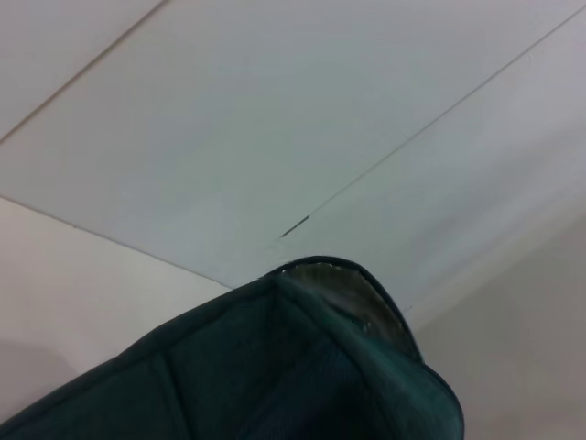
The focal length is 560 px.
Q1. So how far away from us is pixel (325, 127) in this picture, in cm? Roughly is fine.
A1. 55

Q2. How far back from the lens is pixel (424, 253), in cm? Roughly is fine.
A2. 106

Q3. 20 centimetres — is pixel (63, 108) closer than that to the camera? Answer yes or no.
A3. no

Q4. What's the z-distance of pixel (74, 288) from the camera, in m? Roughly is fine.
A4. 0.43

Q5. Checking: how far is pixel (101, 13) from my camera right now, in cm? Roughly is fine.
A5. 34

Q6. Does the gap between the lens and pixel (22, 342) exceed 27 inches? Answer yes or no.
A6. no

